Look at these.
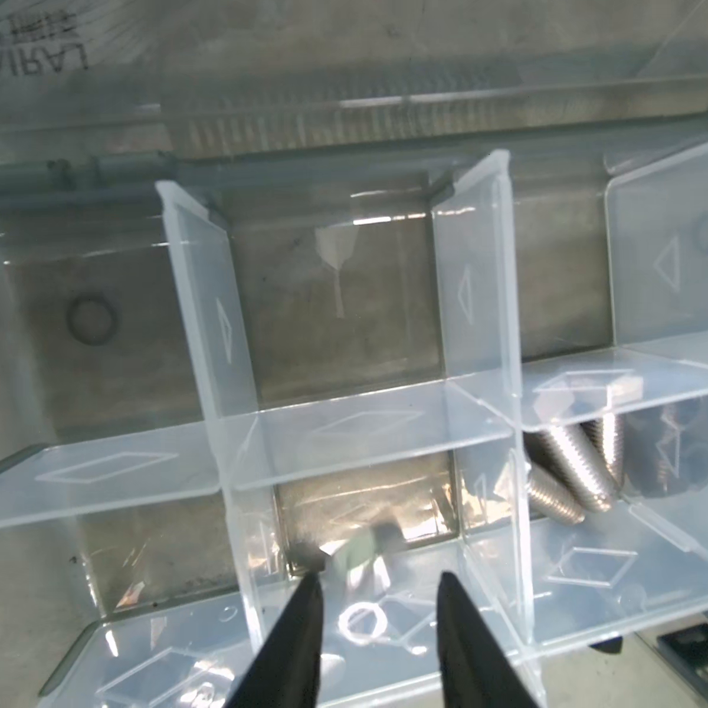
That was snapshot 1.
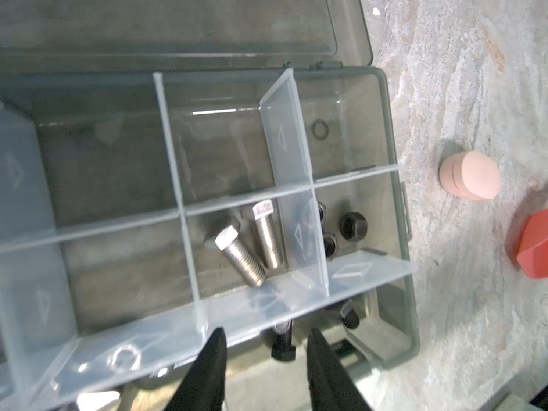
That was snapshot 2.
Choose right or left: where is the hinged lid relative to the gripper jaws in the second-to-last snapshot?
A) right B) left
A
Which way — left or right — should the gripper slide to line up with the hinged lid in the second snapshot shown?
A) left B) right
A
